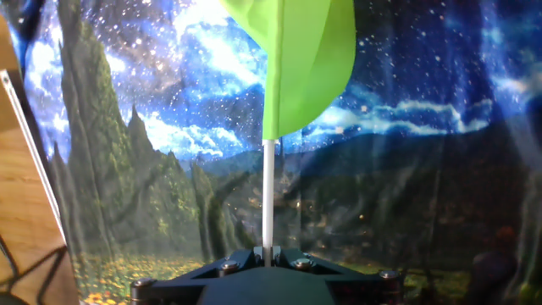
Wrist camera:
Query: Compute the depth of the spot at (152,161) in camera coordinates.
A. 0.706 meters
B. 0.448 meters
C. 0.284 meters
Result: A
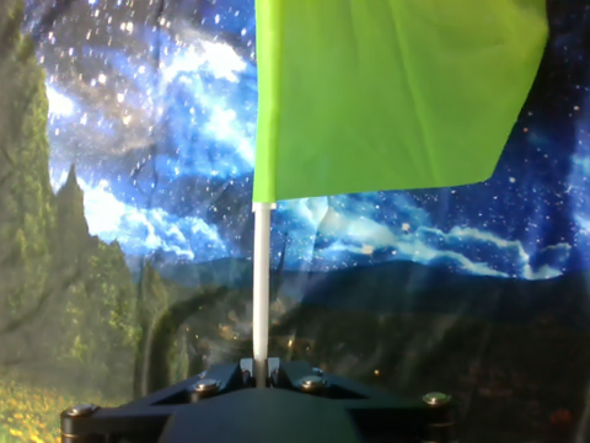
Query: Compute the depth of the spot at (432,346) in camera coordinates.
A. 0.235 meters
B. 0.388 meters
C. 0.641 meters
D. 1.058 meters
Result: C
